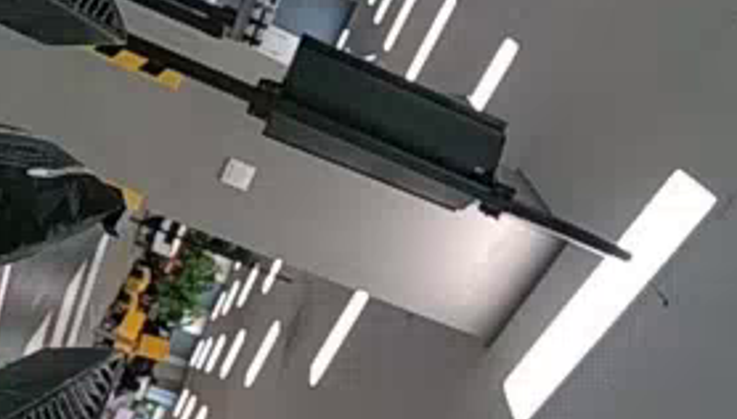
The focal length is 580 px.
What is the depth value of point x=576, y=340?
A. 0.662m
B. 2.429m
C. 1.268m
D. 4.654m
B
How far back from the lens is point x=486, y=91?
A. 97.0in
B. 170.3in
B
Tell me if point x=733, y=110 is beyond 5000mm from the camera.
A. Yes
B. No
B
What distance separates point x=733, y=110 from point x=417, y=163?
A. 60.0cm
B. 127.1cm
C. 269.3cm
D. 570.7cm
B
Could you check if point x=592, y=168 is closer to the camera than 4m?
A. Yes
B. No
A
